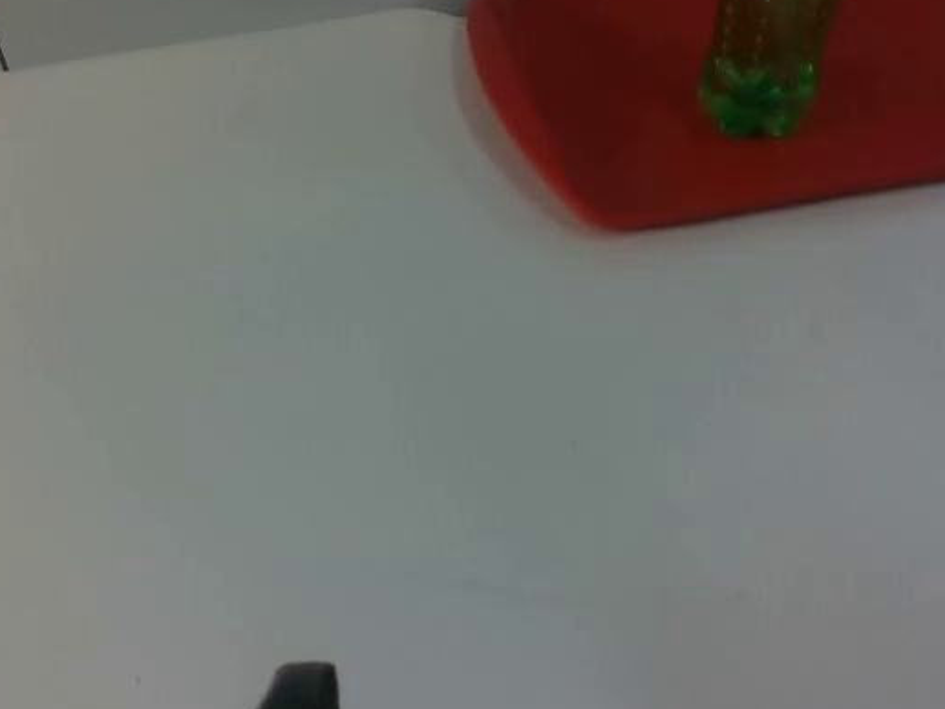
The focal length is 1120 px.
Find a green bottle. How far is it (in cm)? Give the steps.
Pixel: (759, 81)
Endpoints: (713, 39), (817, 60)
Apparent size = √((817 − 713)² + (60 − 39)²) = 106 px
Actual size ≈ 5.6 cm
Depth = focal length × actual size ÷ apparent size = 1120 × 5.6 ÷ 106 = 59.2 cm
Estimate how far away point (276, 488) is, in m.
0.50
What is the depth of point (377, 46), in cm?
73.0
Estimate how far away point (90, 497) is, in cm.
50.4
